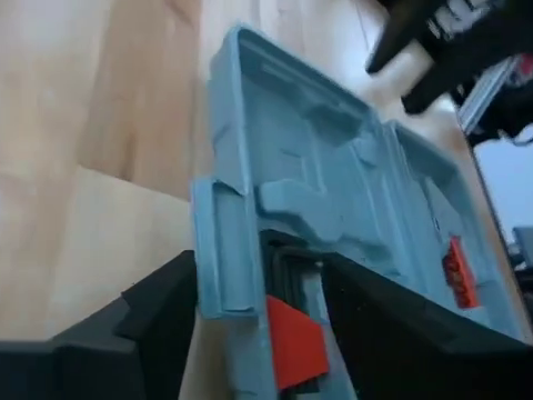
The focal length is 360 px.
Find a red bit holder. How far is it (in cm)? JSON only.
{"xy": [456, 268], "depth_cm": 25.7}
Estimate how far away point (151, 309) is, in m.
0.068
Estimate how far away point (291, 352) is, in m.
0.112
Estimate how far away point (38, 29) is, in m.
0.114
